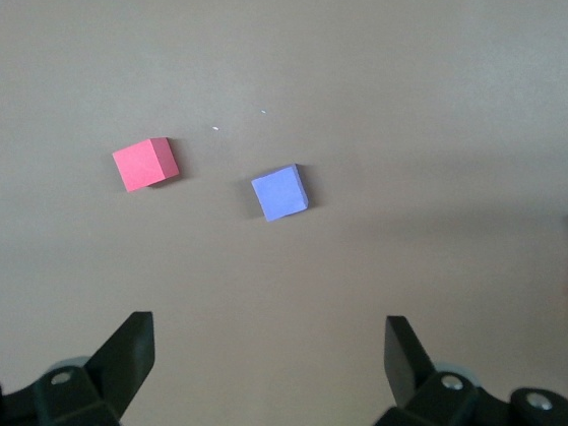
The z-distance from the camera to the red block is 548 millimetres.
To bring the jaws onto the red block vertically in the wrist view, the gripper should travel 61 millimetres up.
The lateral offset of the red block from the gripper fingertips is 198 millimetres to the left.
